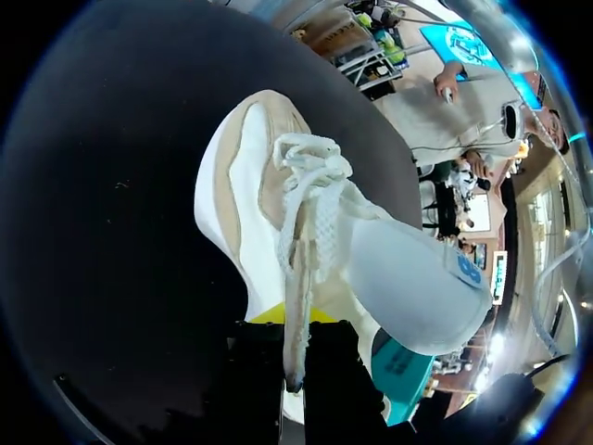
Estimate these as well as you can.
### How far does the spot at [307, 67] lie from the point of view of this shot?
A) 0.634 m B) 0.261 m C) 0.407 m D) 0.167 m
B

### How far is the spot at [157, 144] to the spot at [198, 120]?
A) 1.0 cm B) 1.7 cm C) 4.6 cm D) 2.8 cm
C

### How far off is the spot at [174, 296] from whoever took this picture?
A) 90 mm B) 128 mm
B

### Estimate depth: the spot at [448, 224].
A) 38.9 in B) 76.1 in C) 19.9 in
A

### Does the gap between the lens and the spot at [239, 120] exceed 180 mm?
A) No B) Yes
A

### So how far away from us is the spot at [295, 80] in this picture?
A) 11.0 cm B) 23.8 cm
B

